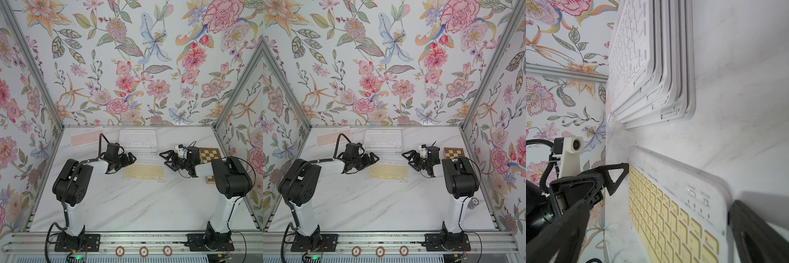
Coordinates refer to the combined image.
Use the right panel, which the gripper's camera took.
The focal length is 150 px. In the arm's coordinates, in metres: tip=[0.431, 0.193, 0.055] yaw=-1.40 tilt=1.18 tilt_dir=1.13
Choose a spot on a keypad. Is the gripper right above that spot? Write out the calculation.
Keypad: at (671, 213)
Spot straight below the gripper: (704, 200)
Error right in the picture ~ -0.046 m
Error up in the picture ~ -0.028 m
Picture right, in the arm's axes = (cos(yaw), sin(yaw)) = (cos(-1.40), sin(-1.40)) = (0.170, -0.985)
Picture up, in the arm's axes = (-sin(yaw), cos(yaw)) = (0.985, 0.170)
Move = error right * picture right + error up * picture up = -0.046 * (0.170, -0.985) + (-0.028) * (0.985, 0.170) = (-0.035, 0.041) m
New position = tip + move = (0.431, 0.193) + (-0.035, 0.041) = (0.396, 0.234) m
Distance to move = sqrt((-0.035)**2 + 0.041**2) = 0.054 m
Lined up (within 0.02 m)? 0.054 >= 0.02, so no
